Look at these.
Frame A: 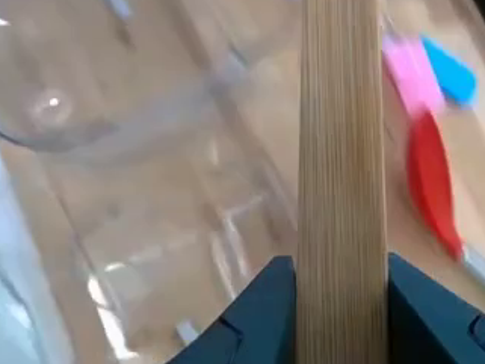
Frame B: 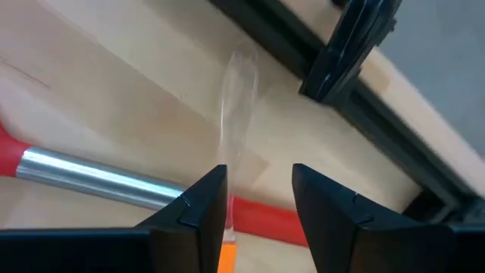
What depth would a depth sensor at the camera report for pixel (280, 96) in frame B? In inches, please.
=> I'd say 6.0 in.
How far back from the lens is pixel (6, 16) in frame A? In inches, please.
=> Its depth is about 14.0 in.
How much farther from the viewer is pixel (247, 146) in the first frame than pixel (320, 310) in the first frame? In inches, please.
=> That's about 10.6 in.
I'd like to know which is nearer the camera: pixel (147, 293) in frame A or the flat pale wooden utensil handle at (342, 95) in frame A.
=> The flat pale wooden utensil handle at (342, 95) in frame A is closest.
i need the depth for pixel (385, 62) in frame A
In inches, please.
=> Close to 14.7 in.
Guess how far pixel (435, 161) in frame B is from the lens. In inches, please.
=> Close to 6.4 in.
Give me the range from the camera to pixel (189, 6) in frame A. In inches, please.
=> Close to 14.7 in.
